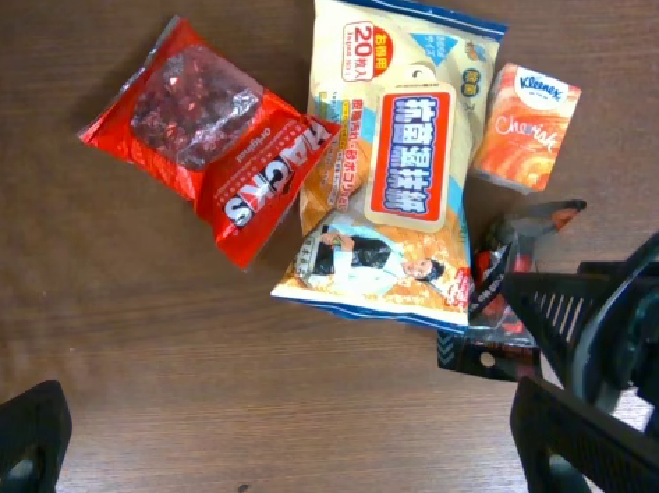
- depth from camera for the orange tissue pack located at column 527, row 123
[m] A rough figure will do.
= 0.30
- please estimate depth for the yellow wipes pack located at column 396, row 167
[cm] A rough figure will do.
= 29
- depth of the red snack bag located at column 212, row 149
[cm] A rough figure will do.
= 31
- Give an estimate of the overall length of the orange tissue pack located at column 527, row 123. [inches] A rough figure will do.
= 3
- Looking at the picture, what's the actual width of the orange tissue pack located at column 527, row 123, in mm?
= 52
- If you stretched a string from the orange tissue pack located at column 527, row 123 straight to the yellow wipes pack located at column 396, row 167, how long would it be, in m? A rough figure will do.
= 0.10
